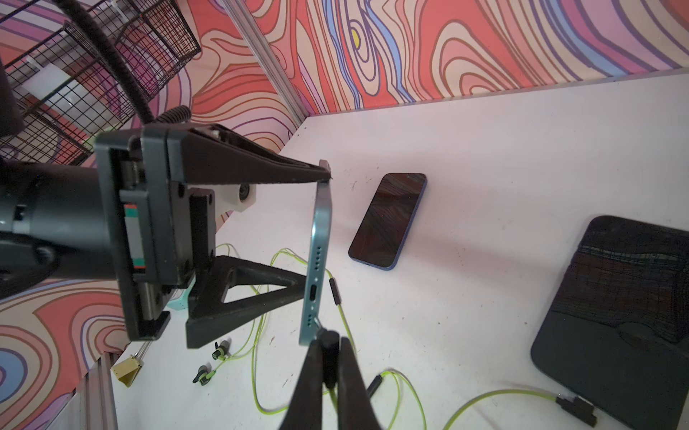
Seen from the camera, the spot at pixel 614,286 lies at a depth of 7.7in.
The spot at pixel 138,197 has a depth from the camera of 4.3in.
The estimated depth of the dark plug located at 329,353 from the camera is 3.4in.
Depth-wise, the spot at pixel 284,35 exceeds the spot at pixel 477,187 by 11.2in.
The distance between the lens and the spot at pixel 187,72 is 21.7in.
